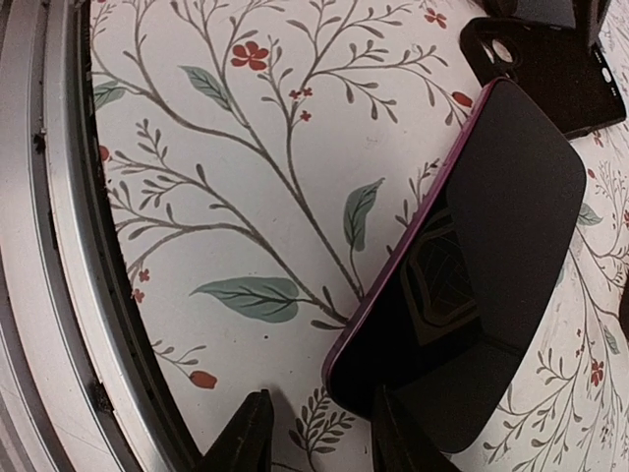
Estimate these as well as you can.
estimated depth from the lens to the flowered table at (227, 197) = 0.108 m
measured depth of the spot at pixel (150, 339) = 0.095 m
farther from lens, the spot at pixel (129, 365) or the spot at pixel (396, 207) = the spot at pixel (396, 207)
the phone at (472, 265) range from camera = 0.109 m
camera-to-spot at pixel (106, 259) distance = 0.098 m
